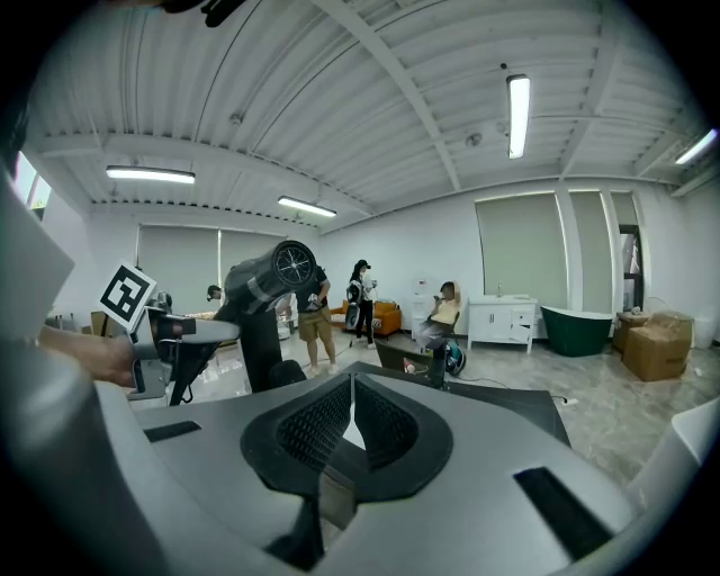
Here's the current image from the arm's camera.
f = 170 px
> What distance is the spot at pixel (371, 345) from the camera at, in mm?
~2797 mm
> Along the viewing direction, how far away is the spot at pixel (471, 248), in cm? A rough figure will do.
~260 cm
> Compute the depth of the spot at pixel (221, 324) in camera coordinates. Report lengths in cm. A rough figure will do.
~19 cm
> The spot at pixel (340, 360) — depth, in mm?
~2400 mm
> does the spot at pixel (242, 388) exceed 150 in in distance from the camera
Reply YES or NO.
NO
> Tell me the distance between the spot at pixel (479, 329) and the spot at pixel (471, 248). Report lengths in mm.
~1385 mm
